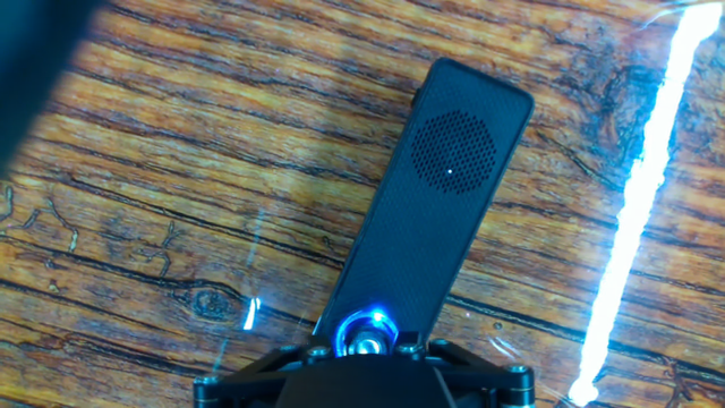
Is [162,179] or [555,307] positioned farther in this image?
[555,307]

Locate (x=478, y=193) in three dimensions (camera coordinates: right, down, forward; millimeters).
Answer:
(60, -10, 273)

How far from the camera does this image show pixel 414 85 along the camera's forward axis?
323 millimetres

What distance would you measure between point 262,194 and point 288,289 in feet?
0.21

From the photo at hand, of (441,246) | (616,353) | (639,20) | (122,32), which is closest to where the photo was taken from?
(441,246)

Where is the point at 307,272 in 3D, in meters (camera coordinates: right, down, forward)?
(-0.039, 0.040, 0.334)

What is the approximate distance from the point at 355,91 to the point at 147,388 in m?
0.23

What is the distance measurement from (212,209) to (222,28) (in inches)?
4.33

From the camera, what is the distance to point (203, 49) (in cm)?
31.0

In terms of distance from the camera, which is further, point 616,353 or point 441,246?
point 616,353

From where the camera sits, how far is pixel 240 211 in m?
0.33

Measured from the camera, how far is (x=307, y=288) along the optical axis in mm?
336

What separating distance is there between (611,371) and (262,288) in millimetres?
250

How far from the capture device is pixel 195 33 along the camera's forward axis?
308 millimetres

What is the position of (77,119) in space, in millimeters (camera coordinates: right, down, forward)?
(-174, -55, 309)

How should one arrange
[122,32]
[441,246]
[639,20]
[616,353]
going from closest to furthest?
[441,246]
[122,32]
[639,20]
[616,353]

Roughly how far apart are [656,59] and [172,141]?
1.030ft

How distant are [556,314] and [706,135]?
157mm

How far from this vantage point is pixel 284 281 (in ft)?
1.10

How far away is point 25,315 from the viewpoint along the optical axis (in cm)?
32.2

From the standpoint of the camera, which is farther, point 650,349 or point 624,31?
point 650,349

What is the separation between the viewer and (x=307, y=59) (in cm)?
31.6

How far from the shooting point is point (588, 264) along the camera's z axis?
0.35 m
